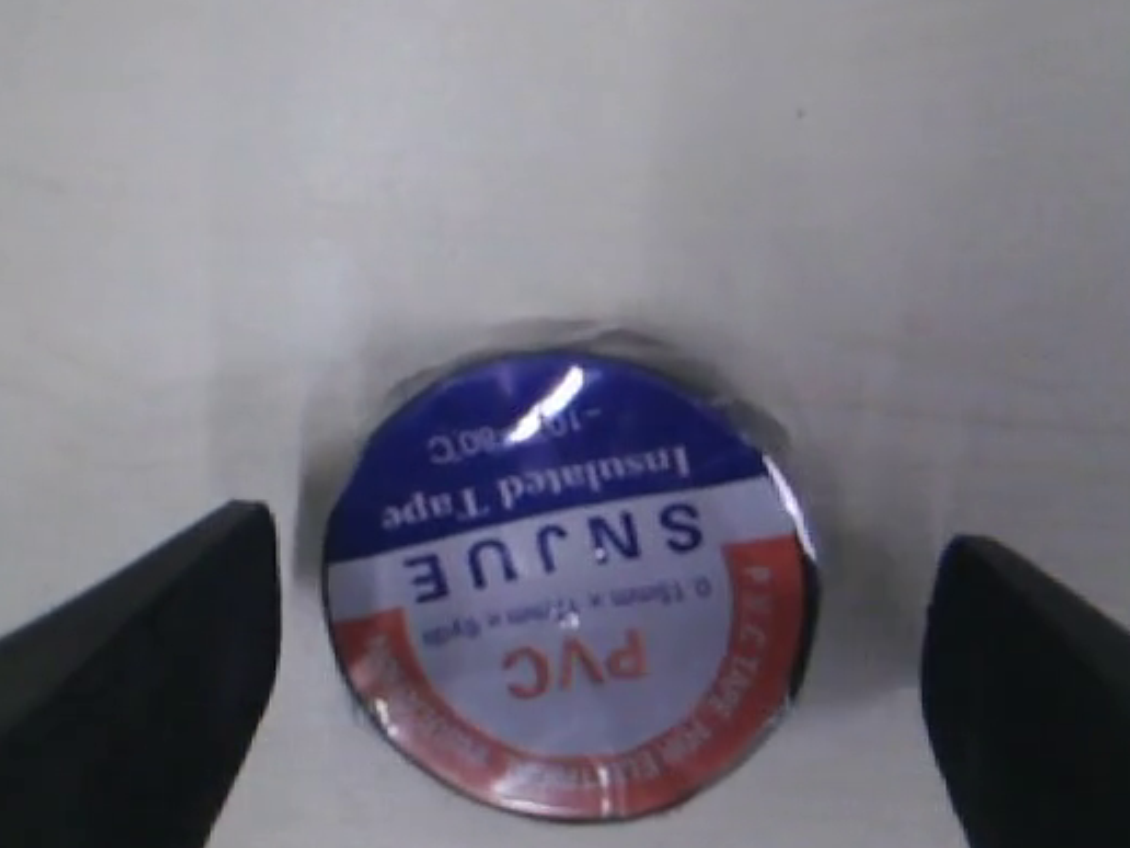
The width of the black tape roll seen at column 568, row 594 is 5.0 centimetres.
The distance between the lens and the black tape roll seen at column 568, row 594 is 11.2 centimetres.
